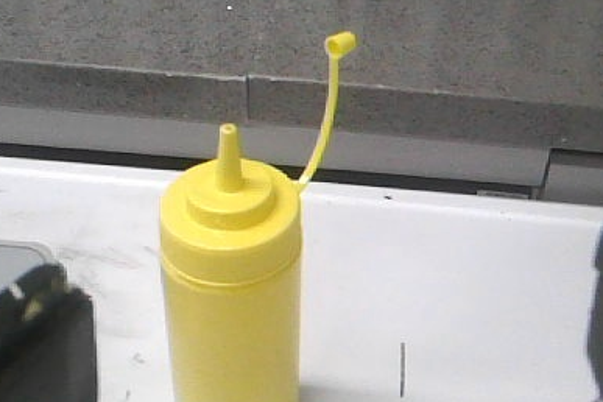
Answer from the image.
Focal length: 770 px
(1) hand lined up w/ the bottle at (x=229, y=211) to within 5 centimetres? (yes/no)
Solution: No
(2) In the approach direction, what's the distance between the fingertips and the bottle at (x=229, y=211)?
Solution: 17.7 centimetres
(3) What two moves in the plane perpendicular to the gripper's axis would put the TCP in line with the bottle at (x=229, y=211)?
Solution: Left 4.1 centimetres, down 7.8 centimetres
